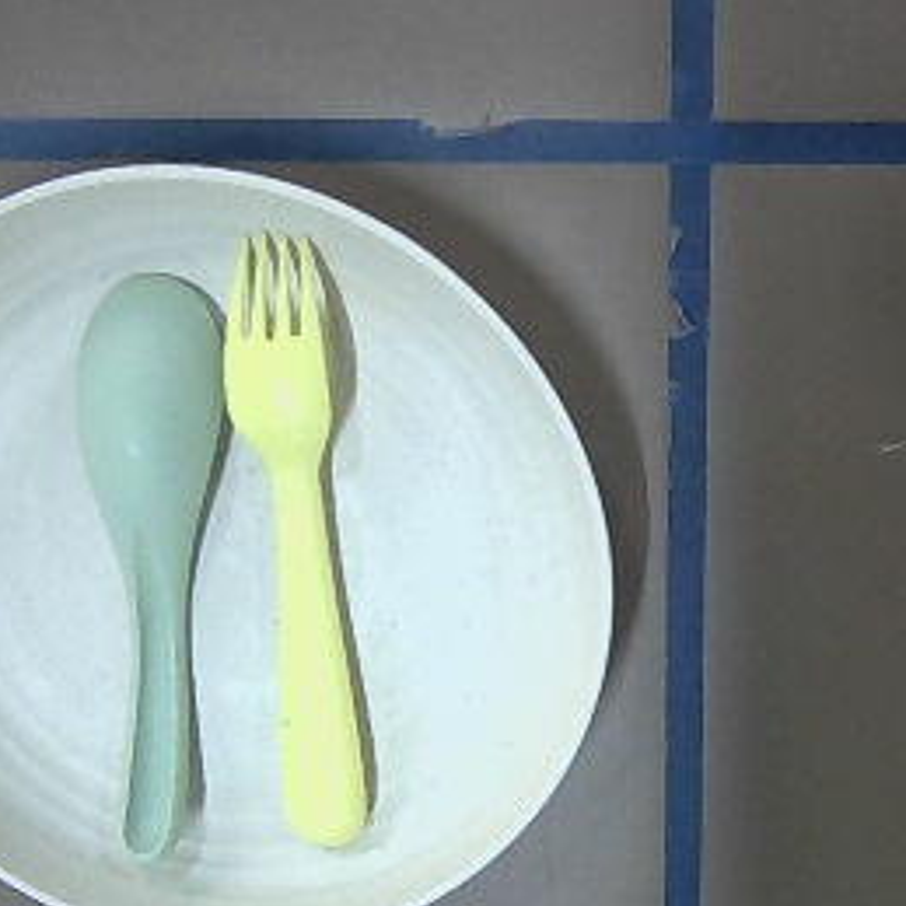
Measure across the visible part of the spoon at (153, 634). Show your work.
True size ≈ 15.0 cm
Edges: (153, 274), (153, 858)
Apparent size = 858 - 274 = 584 px
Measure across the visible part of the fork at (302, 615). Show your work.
True size ≈ 15.6 cm
Edges: (274, 234), (319, 845)
Apparent size = sqrt((319 - 274)^2 + (845 - 234)^2) = 613 px
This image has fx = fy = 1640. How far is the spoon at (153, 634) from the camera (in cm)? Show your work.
Depth = focal length * true size / apparent size = 1640 * 15.0 / 584 = 42.1 cm
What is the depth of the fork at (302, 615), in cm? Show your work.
Depth = focal length * true size / apparent size = 1640 * 15.6 / 613 = 41.7 cm
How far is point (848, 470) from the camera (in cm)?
40.9
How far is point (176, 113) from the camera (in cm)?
38.9
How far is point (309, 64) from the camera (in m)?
0.384
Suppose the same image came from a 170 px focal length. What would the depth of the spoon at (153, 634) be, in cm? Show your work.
Depth = focal length * true size / apparent size = 170 * 15.0 / 584 = 4.4 cm
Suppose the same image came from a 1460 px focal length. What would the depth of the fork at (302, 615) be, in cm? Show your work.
Depth = focal length * true size / apparent size = 1460 * 15.6 / 613 = 37.2 cm
